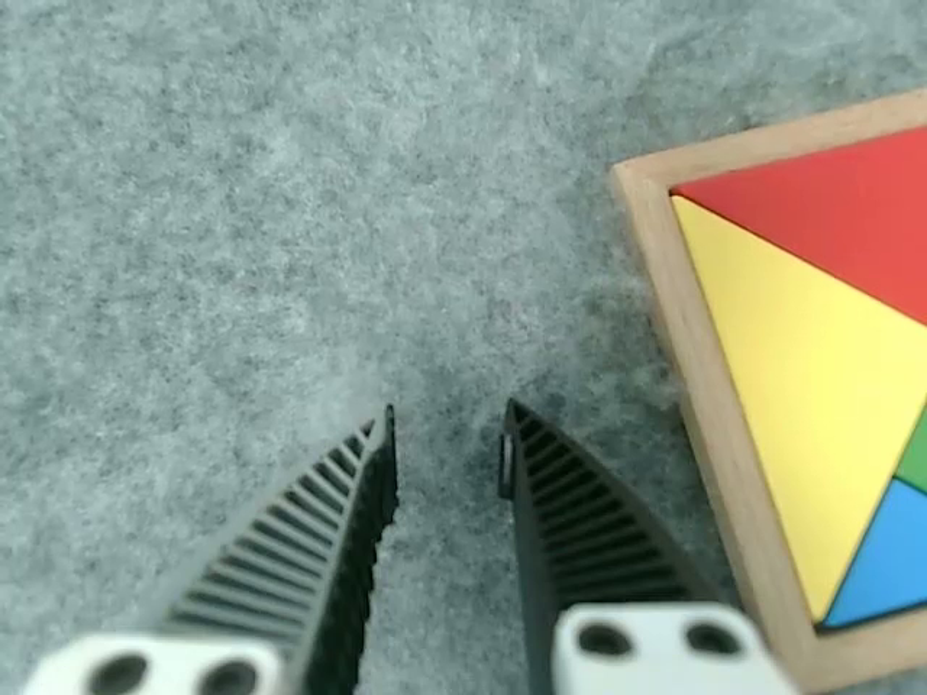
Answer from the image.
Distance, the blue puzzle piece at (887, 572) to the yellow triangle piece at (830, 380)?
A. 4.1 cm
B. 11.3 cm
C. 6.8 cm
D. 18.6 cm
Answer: A
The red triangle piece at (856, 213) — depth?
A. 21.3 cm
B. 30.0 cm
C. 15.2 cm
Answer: C
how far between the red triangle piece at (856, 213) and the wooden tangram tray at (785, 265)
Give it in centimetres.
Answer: 2.1 cm
